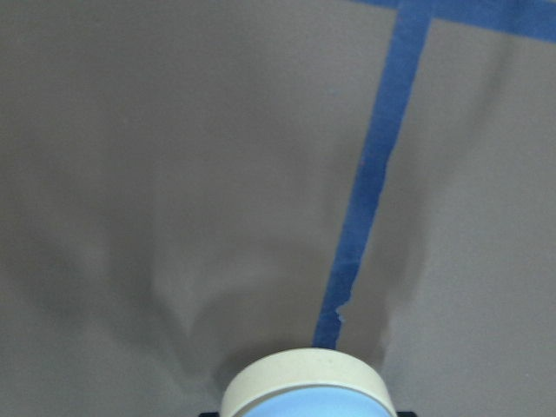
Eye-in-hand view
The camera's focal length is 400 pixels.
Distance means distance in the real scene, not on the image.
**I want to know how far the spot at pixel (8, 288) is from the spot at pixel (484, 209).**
17.0cm

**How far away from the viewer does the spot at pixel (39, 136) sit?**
12.2cm

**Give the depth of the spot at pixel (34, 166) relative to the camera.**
12.6cm

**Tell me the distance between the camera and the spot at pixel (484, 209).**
13.9cm

